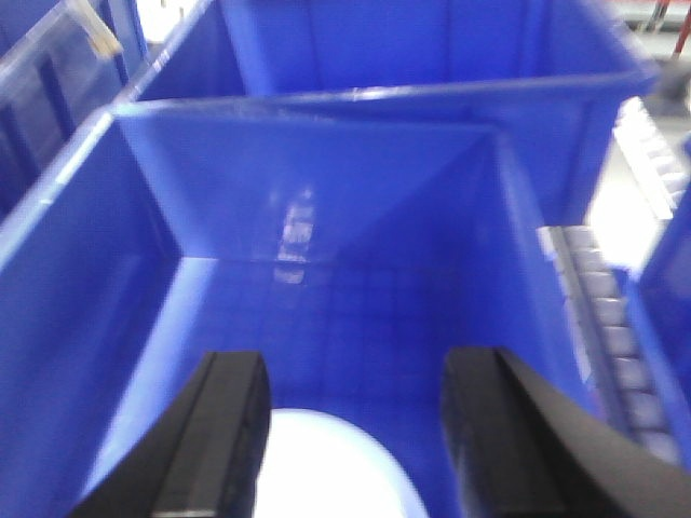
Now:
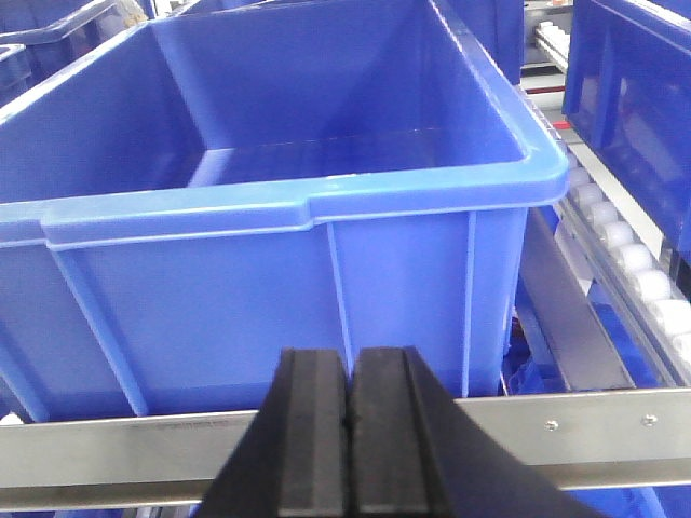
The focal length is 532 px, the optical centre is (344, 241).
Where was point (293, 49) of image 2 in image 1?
[306, 167]
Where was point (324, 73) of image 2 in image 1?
[343, 198]
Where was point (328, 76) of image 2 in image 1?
[348, 201]
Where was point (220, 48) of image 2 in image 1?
[210, 153]
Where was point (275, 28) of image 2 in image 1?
[286, 142]
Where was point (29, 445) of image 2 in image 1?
out of view
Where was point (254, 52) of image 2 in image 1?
[254, 164]
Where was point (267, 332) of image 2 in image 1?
out of view
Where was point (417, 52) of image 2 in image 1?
[467, 192]
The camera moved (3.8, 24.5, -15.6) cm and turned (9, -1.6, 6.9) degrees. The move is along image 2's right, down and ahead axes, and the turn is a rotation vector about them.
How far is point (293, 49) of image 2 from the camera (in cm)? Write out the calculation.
Same point in image 1: (306, 167)
Lens distortion: small
Corrected for the turn = (306, 167) rotated by (-9, 1.6, -6.9) degrees = (318, 255)
Shift in y = 255 - 49 = 206 px
Pixels from centre = 255 - 241 = 14 px
Depth = (focal length * move down - pixels from centre * move ahead) / shift = (532 * 24.5 - 14 * (-15.6)) / 206 = (13034 - (-218.4)) / 206 = 13252.4 / 206 = 64.3 cm
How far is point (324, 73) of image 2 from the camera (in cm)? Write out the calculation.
Same point in image 1: (343, 198)
Lens distortion: small
Corrected for the turn = (343, 198) rotated by (-9, 1.6, -6.9) degrees = (358, 281)
Shift in y = 281 - 73 = 208 px
Pixels from centre = 281 - 241 = 40 px
Depth = (focal length * move down - pixels from centre * move ahead) / shift = (532 * 24.5 - 40 * (-15.6)) / 208 = (13034 - (-624)) / 208 = 13658 / 208 = 65.7 cm
